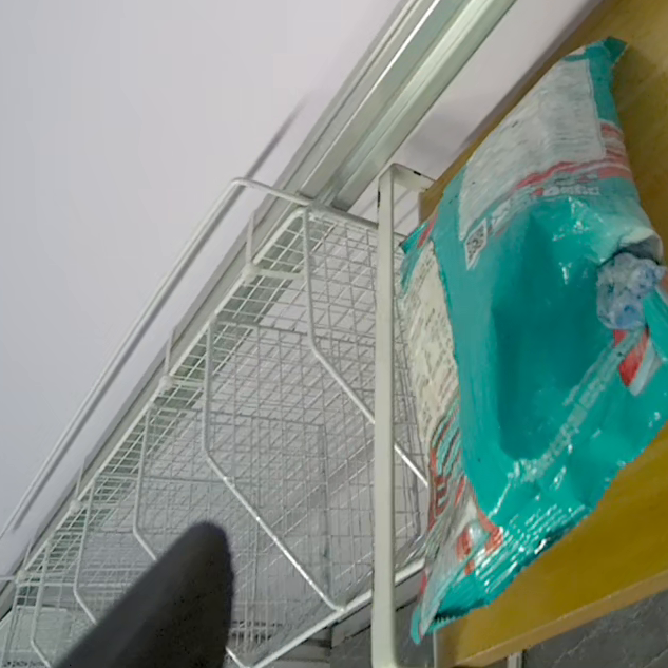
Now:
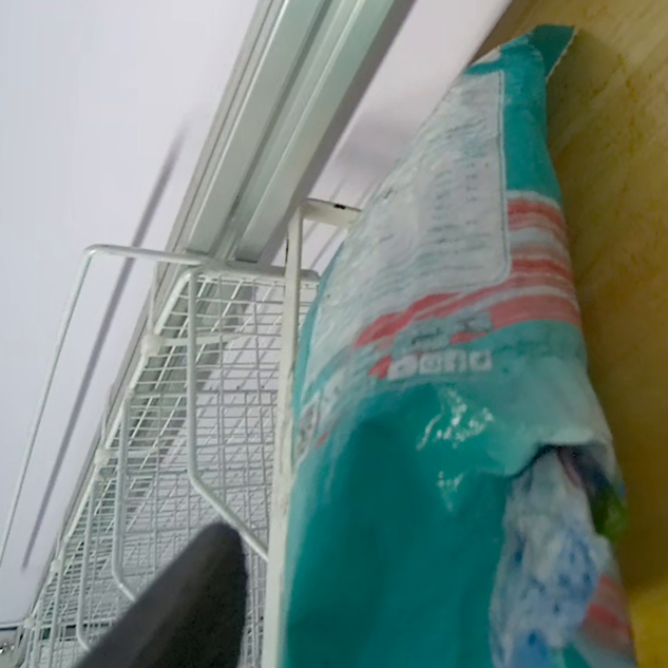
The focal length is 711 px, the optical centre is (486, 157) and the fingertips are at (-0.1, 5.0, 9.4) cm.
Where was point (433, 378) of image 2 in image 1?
[569, 196]
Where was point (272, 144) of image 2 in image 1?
[381, 121]
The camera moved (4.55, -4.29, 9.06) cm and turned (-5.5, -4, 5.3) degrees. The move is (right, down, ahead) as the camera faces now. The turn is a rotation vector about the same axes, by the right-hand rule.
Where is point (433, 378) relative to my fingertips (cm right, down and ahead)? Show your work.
Same point in image 1: (569, 196)
Lens distortion: small
Without the rotation = (569, 196) rotated by (5.5, 4, -5.3) degrees = (620, 118)
Disparity in y = 118 - 378 = -260 px
Pixels from centre = 118 - 157 = -39 px
Depth = (focal length * move down - pixels from centre * move ahead) / disparity = (711 * (-4.29) - (-39) * 9.06) / (-260) = (-3050.19 - (-353.34)) / (-260) = -2696.85 / (-260) = 10.4 cm
Right of the camera ~ -0.8 cm
Down from the camera ~ 3.0 cm
From the fingertips = (right, down, depth) - fingertips = (-0.8, 3.0, 10.4) - (-0.1, 5.0, 9.4) = (-0.7, -2.0, 1.0) cm
Would closing now pinch that exact spot? no
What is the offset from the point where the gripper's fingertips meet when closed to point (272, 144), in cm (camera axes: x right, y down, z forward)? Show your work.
Same point in image 1: (381, 121)
Lens distortion: small
Without the rotation = (381, 121) rotated by (5.5, 4, -5.3) degrees = (425, 60)
Disparity in x = 425 - 272 = 153 px
Pixels from centre = 425 - 486 = -61 px
Depth = (focal length * move right - pixels from centre * move ahead) / disparity = (711 * 4.55 - (-61) * 9.06) / 153 = (3235.05 - (-552.66)) / 153 = 3787.71 / 153 = 24.8 cm
Right of the camera = (x - centre x) * depth / focal length = (272 - 486) * 24.8 / 711 = -7.5 cm
Down from the camera = (y - centre y) * depth / focal length = (144 - 157) * 24.8 / 711 = -0.5 cm
From the fingertips = (right, down, depth) - fingertips = (-7.5, -0.5, 24.8) - (-0.1, 5.0, 9.4) = (-7.4, -5.5, 15.4) cm
Would closing now pinch that exact spot? no
